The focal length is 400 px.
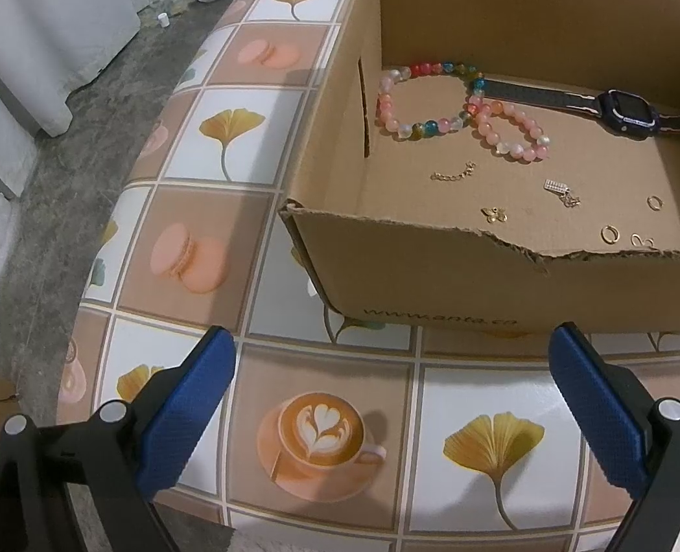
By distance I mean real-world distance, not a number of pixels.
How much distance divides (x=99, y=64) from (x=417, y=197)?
1444 millimetres

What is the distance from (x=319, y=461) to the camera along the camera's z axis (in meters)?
0.190

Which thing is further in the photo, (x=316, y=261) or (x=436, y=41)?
(x=436, y=41)

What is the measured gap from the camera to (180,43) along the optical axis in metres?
1.129

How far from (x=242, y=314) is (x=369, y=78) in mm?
160

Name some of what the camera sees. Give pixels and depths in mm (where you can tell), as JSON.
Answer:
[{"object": "cardboard box", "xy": [585, 288], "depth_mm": 126}, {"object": "short chain", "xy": [453, 173]}, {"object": "tiled table", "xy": [234, 133], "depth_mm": 278}]

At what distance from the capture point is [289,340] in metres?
0.216

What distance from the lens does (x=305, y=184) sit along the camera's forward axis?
4.82 inches

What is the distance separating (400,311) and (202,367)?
110 mm

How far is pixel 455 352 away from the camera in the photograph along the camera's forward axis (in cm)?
20.2

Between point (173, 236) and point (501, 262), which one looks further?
point (173, 236)

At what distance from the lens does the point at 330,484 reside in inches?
7.32

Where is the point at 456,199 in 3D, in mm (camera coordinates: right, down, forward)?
(72, -47, 236)

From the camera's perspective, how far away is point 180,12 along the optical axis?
4.000 feet

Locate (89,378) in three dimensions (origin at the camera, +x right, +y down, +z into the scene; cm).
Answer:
(-16.8, 7.3, 22.2)

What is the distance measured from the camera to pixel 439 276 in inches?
5.43

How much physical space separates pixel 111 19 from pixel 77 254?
0.910 metres
